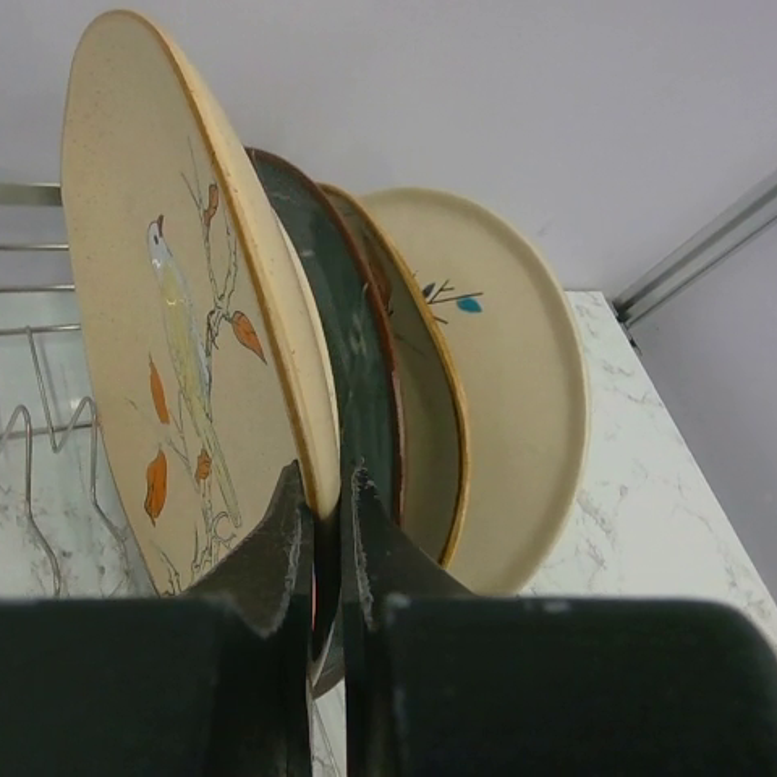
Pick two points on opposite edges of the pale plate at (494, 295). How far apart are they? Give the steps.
Physical size ≈ 15.5 cm
Opposite edges: (453, 196), (539, 563)
Size in pixels = sqrt((539 - 453)^2 + (563 - 196)^2) = 377 px
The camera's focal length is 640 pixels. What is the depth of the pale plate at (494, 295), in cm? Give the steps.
Depth = focal length * physical size / size in pixels = 640 * 15.5 / 377 = 26.3 cm
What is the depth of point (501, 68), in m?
0.34
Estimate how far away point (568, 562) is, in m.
0.45
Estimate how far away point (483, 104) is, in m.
0.36
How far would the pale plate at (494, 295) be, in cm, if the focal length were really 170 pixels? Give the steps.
Depth = focal length * physical size / size in pixels = 170 * 15.5 / 377 = 7.0 cm
